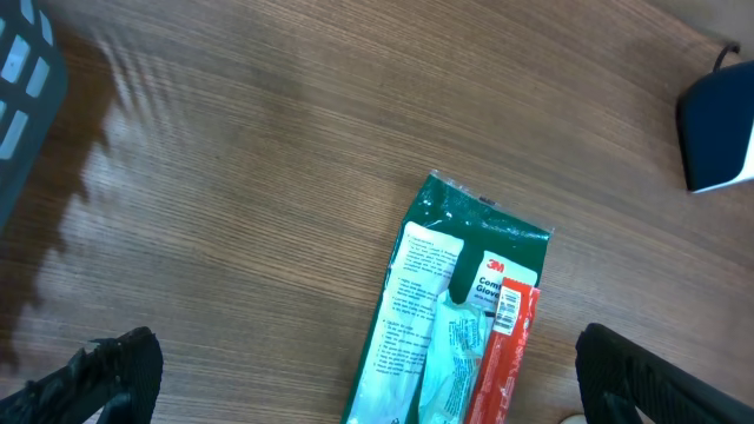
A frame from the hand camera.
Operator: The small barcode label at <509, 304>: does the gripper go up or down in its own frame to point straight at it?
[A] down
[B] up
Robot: [A] down
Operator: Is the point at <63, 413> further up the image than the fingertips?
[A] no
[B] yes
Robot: [A] no
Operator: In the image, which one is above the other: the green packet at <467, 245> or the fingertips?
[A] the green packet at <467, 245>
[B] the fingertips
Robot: [A] the green packet at <467, 245>
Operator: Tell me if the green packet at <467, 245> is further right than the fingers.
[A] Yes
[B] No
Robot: [A] Yes
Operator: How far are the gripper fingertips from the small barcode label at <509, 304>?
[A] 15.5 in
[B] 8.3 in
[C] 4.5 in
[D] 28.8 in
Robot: [B] 8.3 in
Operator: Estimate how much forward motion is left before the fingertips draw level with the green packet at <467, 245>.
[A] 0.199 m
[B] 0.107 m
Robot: [A] 0.199 m
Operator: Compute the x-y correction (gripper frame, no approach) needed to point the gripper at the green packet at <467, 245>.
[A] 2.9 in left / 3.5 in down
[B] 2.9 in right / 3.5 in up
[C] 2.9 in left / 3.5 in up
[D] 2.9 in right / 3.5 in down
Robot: [D] 2.9 in right / 3.5 in down
